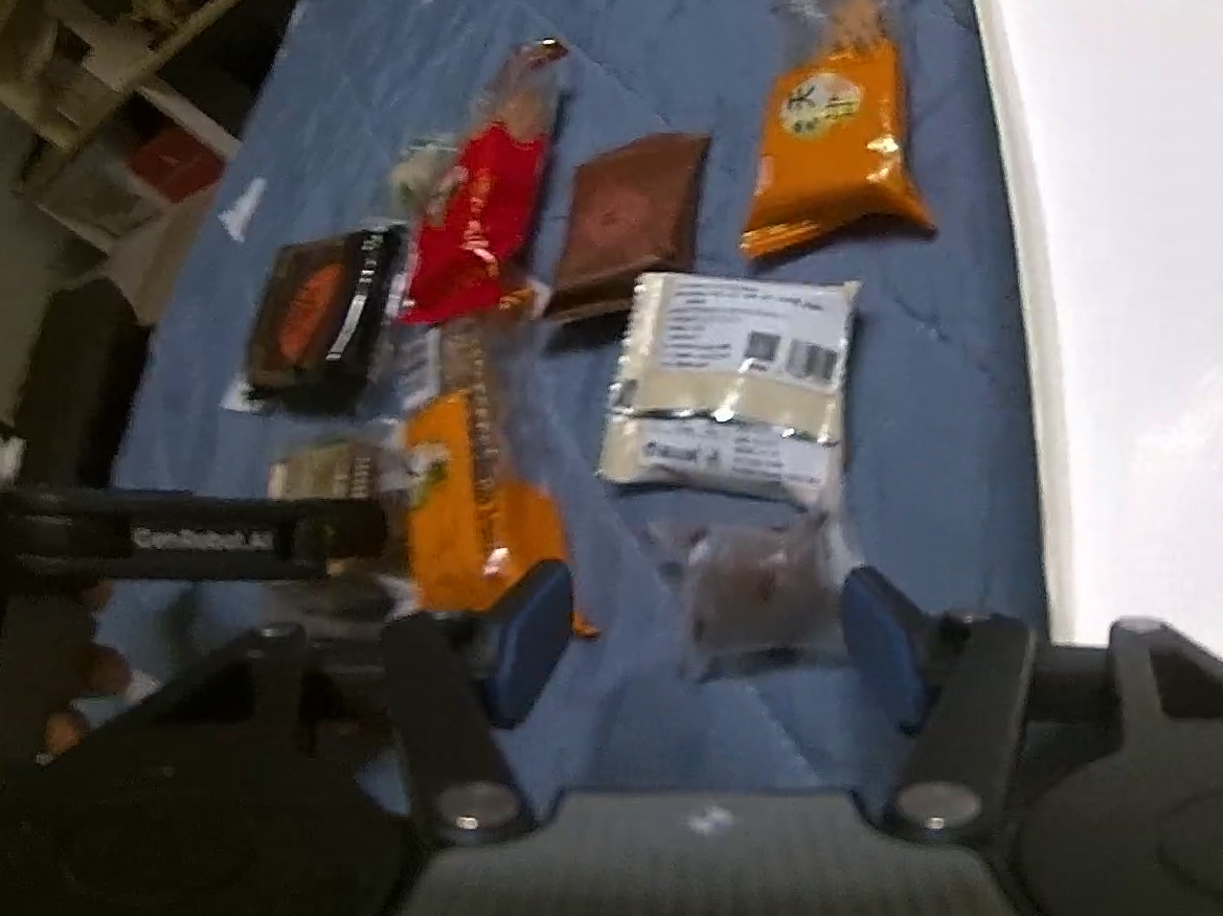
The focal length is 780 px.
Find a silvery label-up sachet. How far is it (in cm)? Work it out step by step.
Pixel: (737, 388)
Edge pixels: (717, 489), (750, 282)
Span in the image = √((750 - 717)² + (489 - 282)²) = 210 px
Real span ≈ 6.3 cm
Depth = focal length · real span / span in the image = 780 · 6.3 / 210 = 23.4 cm
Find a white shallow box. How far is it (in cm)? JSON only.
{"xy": [993, 38], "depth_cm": 20.0}
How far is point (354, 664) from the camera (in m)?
0.081
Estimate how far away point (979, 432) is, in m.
0.203
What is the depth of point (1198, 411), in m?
0.175
